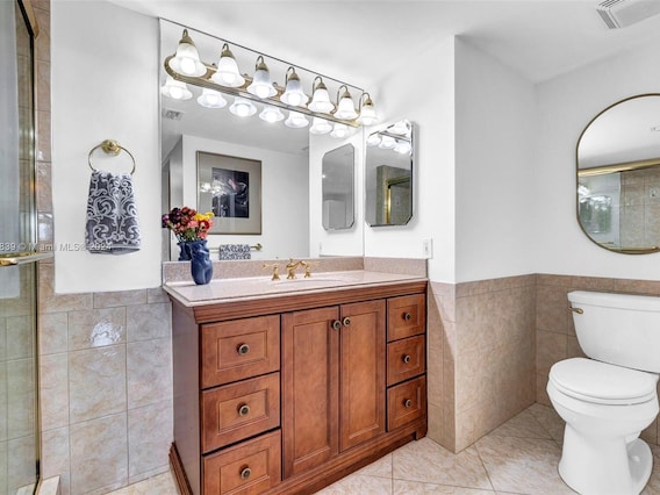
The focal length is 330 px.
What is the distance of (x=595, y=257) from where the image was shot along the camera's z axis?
6.56ft

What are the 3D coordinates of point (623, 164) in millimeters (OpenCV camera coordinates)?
(1712, -484, 1893)

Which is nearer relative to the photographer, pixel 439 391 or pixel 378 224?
pixel 439 391

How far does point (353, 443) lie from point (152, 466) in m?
0.95

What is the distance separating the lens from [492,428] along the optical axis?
194cm

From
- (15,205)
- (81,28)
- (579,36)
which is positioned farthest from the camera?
(579,36)

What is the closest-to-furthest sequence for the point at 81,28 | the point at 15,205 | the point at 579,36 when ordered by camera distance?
the point at 15,205, the point at 81,28, the point at 579,36

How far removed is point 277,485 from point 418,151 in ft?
5.91

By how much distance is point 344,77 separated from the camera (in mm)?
2155

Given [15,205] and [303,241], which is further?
[303,241]

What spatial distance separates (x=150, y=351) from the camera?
1.56 metres

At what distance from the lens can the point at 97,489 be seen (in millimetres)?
1447

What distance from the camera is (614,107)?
6.33 feet

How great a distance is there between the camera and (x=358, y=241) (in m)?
2.36

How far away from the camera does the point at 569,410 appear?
4.66ft

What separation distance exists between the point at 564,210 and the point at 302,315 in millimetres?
1891

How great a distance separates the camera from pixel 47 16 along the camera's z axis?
1.36 metres

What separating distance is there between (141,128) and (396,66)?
1488 millimetres

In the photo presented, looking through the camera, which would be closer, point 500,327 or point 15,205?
point 15,205

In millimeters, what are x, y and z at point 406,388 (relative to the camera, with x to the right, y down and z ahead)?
(411, 760, 1765)

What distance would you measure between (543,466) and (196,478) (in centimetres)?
161

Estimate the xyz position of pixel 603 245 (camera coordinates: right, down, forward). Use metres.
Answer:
(1.65, -0.01, 1.96)

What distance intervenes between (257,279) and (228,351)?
2.29 feet
